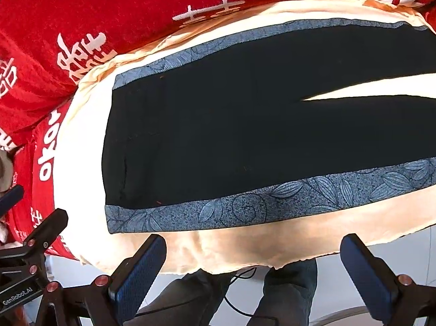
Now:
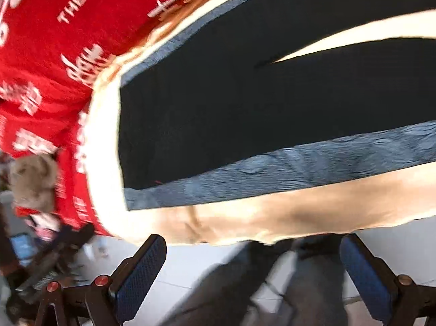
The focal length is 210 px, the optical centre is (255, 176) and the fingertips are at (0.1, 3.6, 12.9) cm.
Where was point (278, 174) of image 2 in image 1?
[308, 199]
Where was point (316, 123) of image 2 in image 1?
[343, 157]
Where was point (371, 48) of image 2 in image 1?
[384, 101]
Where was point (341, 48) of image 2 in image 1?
[360, 98]
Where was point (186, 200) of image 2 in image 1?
[198, 223]
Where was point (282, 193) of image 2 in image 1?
[310, 217]
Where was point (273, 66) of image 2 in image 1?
[300, 103]
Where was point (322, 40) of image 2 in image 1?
[344, 88]
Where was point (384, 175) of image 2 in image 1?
[389, 200]
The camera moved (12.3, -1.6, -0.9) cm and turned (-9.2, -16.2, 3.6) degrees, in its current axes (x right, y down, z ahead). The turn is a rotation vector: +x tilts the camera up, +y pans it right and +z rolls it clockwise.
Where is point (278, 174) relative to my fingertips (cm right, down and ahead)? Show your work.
In image 1: (308, 199)
Lens distortion: small
Without the rotation = (308, 199) rotated by (9.2, 16.2, -3.6) degrees = (378, 160)
Parallax in x = 378 - 278 = 100 px
Pixels from centre = 378 - 255 = 123 px
Depth = (focal length * move right - pixels from centre * move ahead) / parallax = (210 * 12.3 - 123 * (-0.9)) / 100 = (2583 - (-110.7)) / 100 = 2693.7 / 100 = 26.9 cm
Right of the camera = (x - centre x) * depth / focal length = (278 - 255) * 26.9 / 210 = 2.9 cm
Down from the camera = (y - centre y) * depth / focal length = (174 - 176) * 26.9 / 210 = -0.3 cm
From the fingertips = (right, down, depth) - fingertips = (2.9, -0.3, 26.9) - (0.1, 3.6, 12.9) = (2.8, -3.9, 14.0) cm
Would the fingertips close on that exact spot? no
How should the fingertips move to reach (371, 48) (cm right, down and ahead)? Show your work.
In image 1: (384, 101)
Lens distortion: too large to triangulate
Depth by eye ~ 19.6 cm
Right of the camera ~ 14.5 cm
Down from the camera ~ -16.0 cm
From the fingertips = (right, down, depth) - fingertips = (14.5, -16.0, 19.6) - (0.1, 3.6, 12.9) = (14.4, -19.6, 6.7) cm
Would the fingertips close on that exact spot? no
